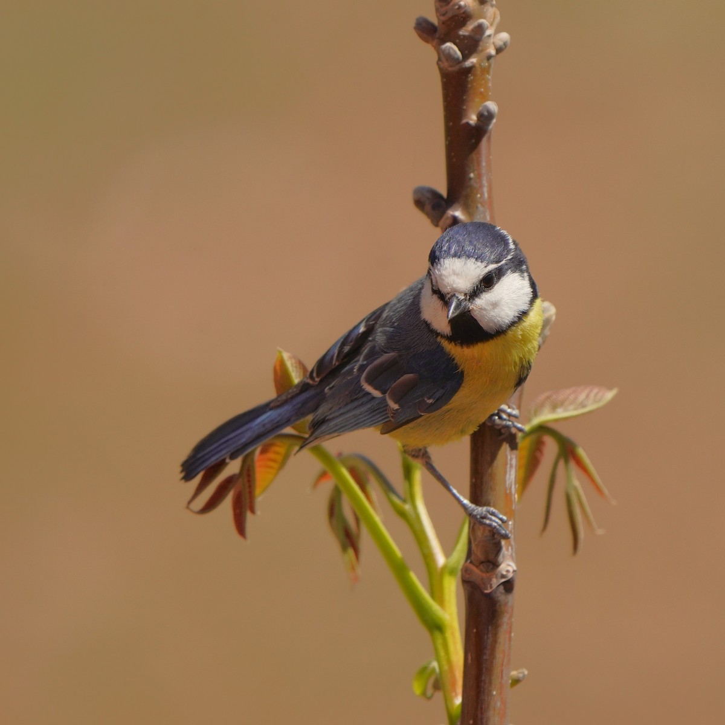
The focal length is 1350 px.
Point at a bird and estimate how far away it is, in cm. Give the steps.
Location: (416, 364)
Endpoints: (184, 480), (535, 289)
Span in the image = √((535 − 184)² + (480 − 289)²) = 400 px
True span ≈ 10.2 cm
Distance from the camera = focal length × true span / span in the image = 1350 × 10.2 / 400 = 34.4 cm
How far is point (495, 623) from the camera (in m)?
0.263
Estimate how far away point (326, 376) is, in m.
0.368
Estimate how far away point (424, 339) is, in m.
0.353
